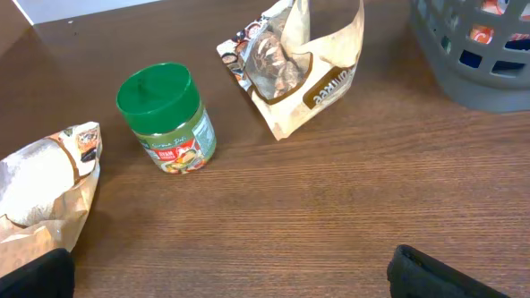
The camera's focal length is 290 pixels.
Prompt: What lateral direction in this image must the pale snack bag at x=294, y=72 travel to become aligned with the gripper?
(1) right
(2) left
Response: 2

Prompt: For the pale snack bag at x=294, y=72 to end up at the green-lidded jar, does it shift right or left?
(1) left
(2) right
Response: 1

Prompt: If the gripper moves 20in forward, will its fingertips undershoot the pale snack bag at x=294, y=72?
(1) Yes
(2) No
Response: 2

